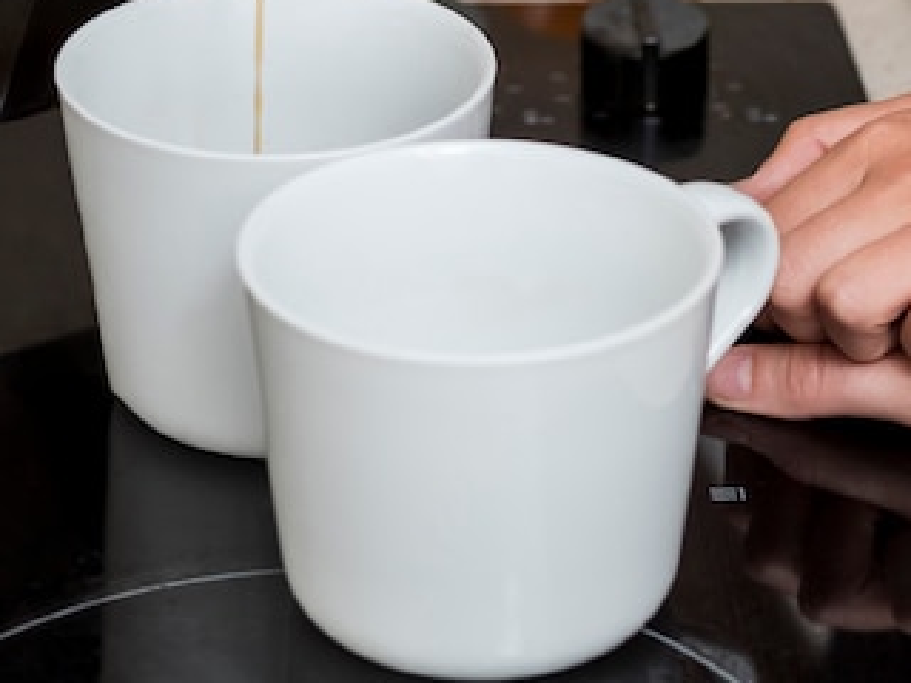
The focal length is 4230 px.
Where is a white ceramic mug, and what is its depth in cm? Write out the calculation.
Location: (493, 391)
Endpoints: (402, 670), (567, 152)
Apparent size = √((567 - 402)² + (670 - 152)²) = 544 px
Physical size ≈ 10.5 cm
Distance = focal length × physical size / apparent size = 4230 × 10.5 / 544 = 81.6 cm
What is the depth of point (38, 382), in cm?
94.3
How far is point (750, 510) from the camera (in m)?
0.90
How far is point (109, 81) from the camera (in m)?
0.93
